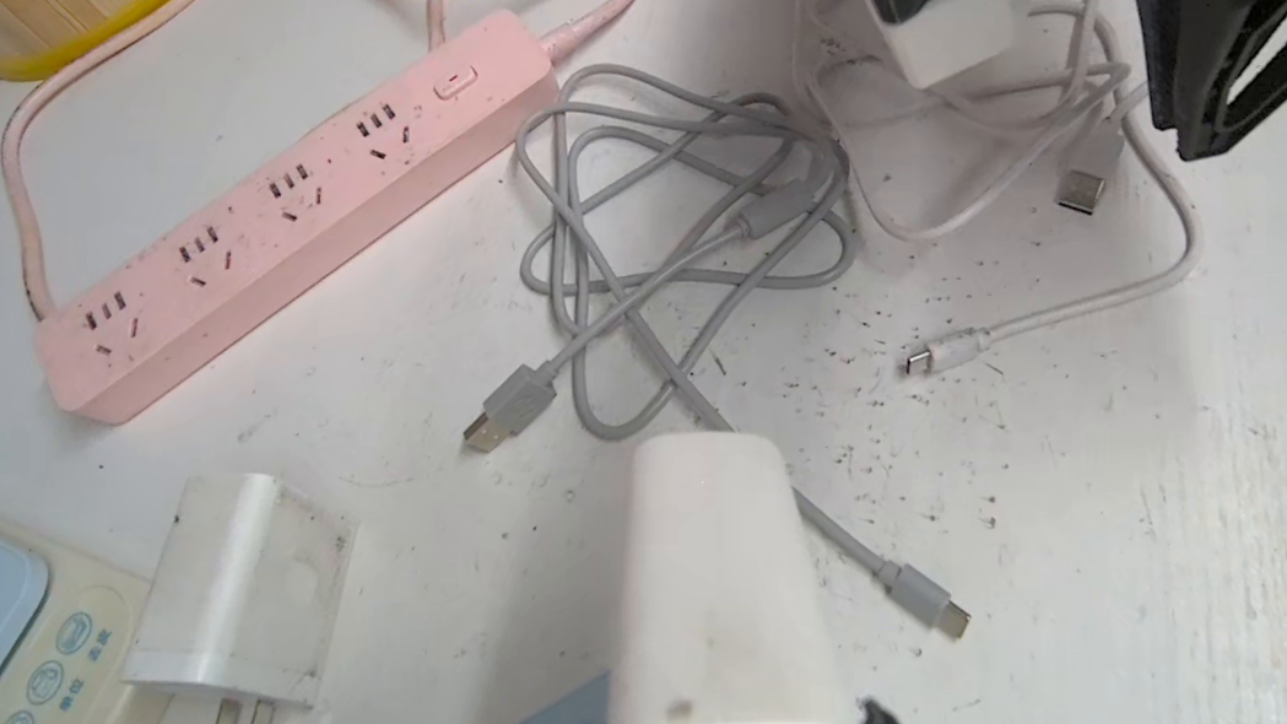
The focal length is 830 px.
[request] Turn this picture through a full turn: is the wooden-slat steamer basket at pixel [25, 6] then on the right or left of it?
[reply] Left
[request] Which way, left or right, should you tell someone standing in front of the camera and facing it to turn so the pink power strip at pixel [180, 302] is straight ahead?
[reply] Right
